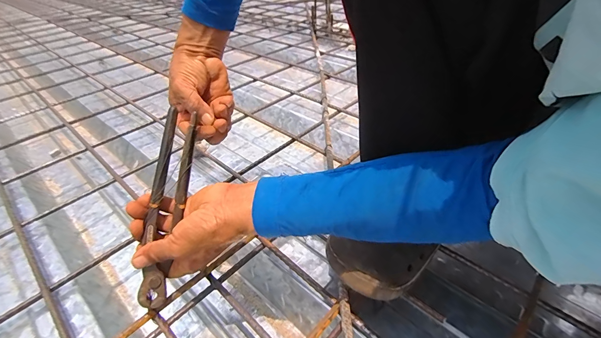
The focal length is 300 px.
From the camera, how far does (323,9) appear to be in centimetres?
141.8

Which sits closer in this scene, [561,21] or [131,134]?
[561,21]

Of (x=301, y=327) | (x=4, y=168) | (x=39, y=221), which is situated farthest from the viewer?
(x=4, y=168)

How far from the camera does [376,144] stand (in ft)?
0.99

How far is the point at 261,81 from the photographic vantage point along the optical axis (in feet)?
2.86

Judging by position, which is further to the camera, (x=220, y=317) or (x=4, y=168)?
(x=4, y=168)

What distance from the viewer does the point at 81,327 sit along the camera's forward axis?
0.36 m

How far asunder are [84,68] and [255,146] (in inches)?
30.27

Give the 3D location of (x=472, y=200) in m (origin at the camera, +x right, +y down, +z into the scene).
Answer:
(0.125, 0.023, 0.222)

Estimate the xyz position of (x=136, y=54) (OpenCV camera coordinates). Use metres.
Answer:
(-0.625, -0.439, 1.161)

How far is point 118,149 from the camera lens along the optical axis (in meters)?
0.71

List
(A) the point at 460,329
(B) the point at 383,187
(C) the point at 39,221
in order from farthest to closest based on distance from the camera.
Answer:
(C) the point at 39,221 → (A) the point at 460,329 → (B) the point at 383,187

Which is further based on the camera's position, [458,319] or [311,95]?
[311,95]

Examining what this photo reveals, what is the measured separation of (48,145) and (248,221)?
2.556 feet

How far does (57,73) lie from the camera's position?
3.256 feet

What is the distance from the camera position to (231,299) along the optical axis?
357 mm

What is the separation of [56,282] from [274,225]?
1.095 feet

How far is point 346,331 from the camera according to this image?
307mm

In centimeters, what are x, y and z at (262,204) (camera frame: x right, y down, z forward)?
(-3.6, 3.3, 28.8)

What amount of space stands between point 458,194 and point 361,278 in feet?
0.42

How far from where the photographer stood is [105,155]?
0.72 m

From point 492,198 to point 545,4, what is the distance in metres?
0.13

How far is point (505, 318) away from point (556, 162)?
0.26 meters
